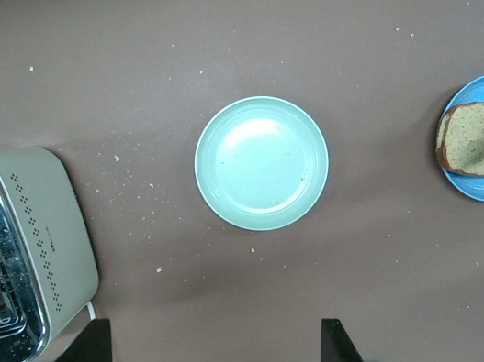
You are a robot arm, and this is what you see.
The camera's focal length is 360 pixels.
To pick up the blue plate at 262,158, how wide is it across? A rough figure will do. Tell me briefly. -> Around 20 centimeters, I'd say.
